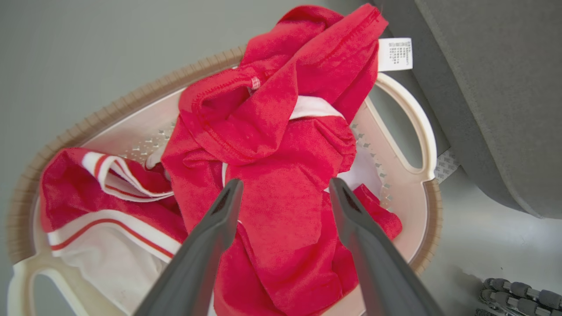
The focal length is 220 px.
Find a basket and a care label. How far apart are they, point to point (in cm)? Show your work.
Basket: at (125, 131), depth ≈ 16.2 cm
Care label: at (395, 47), depth ≈ 16.9 cm
Difference in the image plane ≈ 22.2 cm
Depth difference = 16.9 - 16.2 = 0.7 cm
Straight-line distance = √(difference in the image plane² + depth difference²) = √(22.2² + 0.7²) = 22.2 cm
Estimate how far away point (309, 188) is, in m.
0.165
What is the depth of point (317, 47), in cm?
14.4
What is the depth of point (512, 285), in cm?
31.0
